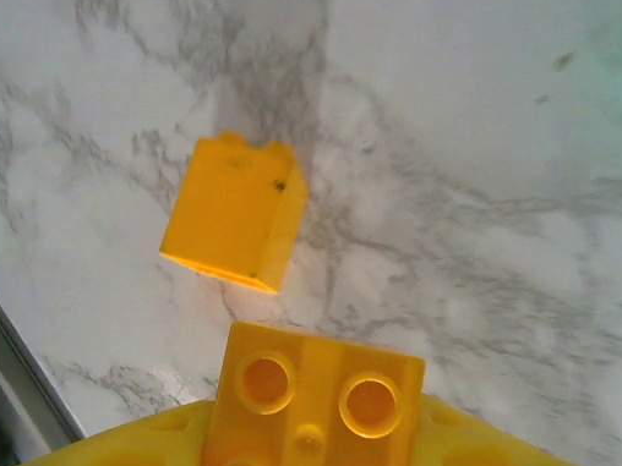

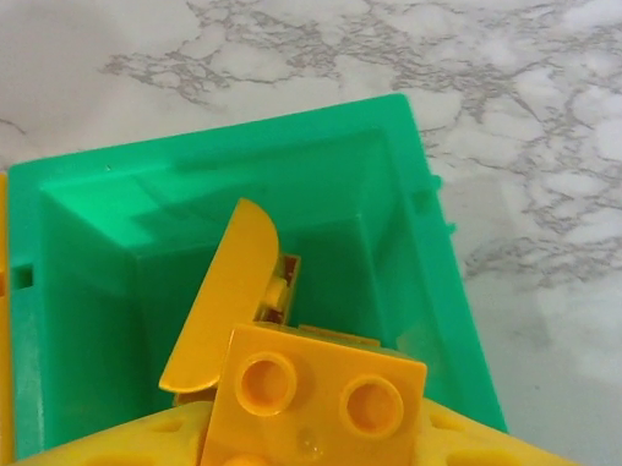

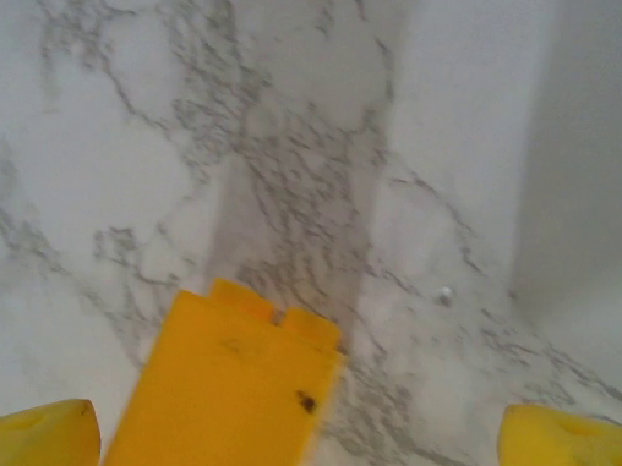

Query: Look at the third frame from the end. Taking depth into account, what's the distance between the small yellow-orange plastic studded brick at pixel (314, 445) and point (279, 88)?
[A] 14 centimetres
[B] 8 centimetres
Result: A
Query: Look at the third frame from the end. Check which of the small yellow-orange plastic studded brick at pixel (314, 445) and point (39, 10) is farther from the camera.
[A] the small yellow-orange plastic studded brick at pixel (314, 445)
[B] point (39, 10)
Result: B
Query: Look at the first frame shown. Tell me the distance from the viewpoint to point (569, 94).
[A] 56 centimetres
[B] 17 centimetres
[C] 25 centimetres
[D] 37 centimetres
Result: B
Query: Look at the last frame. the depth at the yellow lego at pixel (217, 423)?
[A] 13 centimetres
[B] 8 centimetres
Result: B
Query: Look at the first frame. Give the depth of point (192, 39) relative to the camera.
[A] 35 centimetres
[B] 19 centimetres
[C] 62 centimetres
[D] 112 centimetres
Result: B
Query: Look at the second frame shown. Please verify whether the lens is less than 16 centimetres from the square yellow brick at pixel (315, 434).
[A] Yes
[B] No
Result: A
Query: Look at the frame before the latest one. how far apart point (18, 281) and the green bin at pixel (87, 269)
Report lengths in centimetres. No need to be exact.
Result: 3 centimetres.
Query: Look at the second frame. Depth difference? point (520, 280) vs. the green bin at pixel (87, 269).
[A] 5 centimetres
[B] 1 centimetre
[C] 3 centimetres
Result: A
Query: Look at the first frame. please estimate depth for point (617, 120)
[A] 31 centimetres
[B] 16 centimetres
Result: B
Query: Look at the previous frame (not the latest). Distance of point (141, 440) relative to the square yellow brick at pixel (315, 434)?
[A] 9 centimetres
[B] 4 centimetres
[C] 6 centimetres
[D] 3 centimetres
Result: D
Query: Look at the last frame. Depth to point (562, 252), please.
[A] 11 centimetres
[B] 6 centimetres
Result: A
